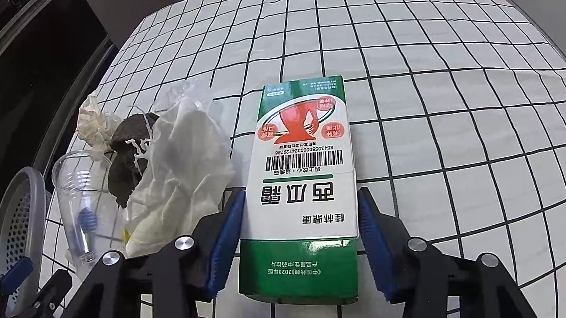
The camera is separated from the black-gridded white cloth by 15.9 cm.
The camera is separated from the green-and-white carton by 10.2 cm.
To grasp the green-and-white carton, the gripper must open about 4.9 cm.
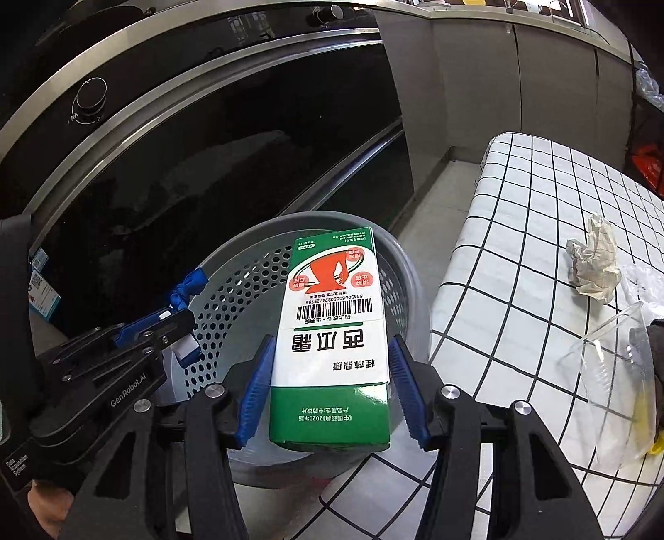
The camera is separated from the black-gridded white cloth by 15.9 cm.
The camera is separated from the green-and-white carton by 10.0 cm.
